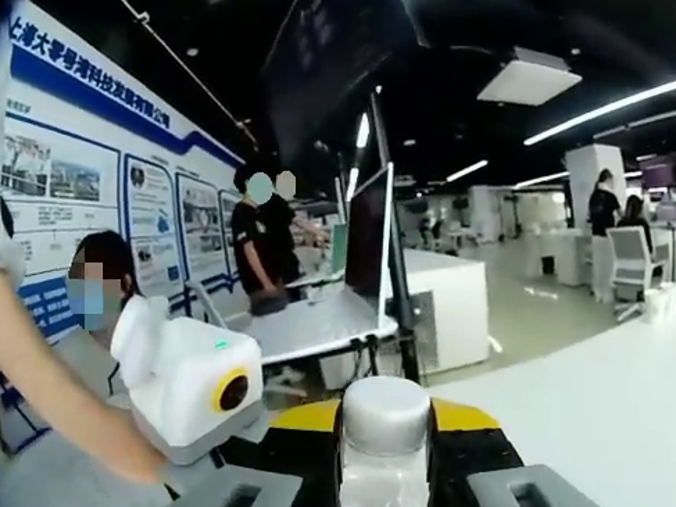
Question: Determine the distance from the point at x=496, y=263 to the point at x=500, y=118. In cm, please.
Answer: The actual distance between the point at x=496, y=263 and the point at x=500, y=118 is close to 231.7 cm.

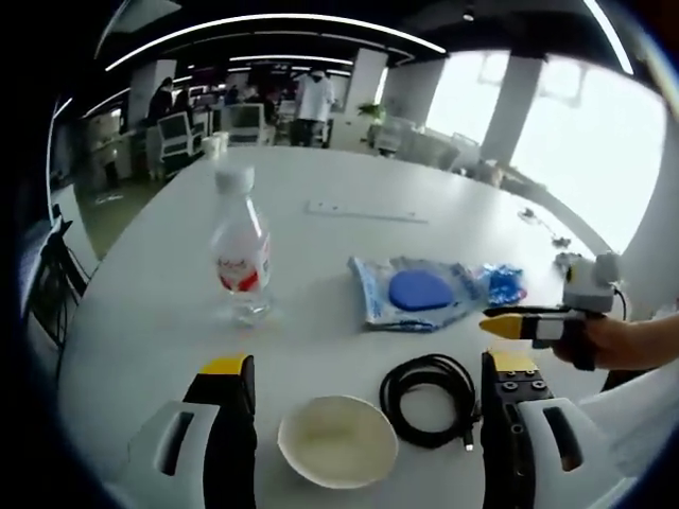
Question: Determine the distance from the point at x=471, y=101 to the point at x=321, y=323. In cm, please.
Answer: The actual distance between the point at x=471, y=101 and the point at x=321, y=323 is close to 396.2 cm.

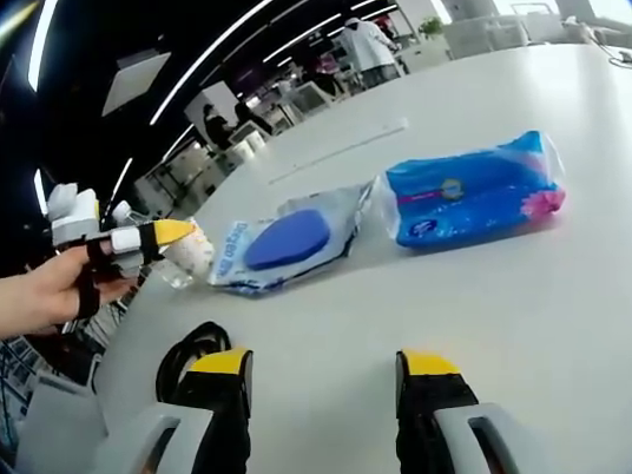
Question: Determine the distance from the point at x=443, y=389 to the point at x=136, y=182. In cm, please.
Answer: The actual distance between the point at x=443, y=389 and the point at x=136, y=182 is close to 565.6 cm.

